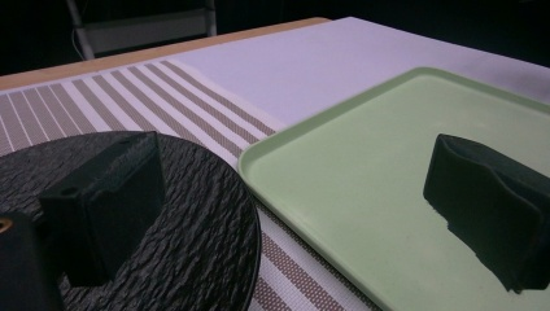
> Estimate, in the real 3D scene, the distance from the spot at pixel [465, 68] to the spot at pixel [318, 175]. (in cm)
I get 42.8 cm.
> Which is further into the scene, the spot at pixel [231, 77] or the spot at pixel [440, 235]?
The spot at pixel [231, 77] lies farther out.
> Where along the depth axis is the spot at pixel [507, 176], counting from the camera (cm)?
Close to 6.5 cm.
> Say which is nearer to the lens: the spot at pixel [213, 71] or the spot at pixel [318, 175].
I'd say the spot at pixel [318, 175].
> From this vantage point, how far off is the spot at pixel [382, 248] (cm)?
18.5 cm from the camera.
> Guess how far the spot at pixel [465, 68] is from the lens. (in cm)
The depth is 49.1 cm.
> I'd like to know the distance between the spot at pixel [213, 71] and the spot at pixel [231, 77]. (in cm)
roughly 3.1 cm
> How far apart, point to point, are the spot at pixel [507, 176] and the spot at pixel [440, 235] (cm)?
I get 15.4 cm.
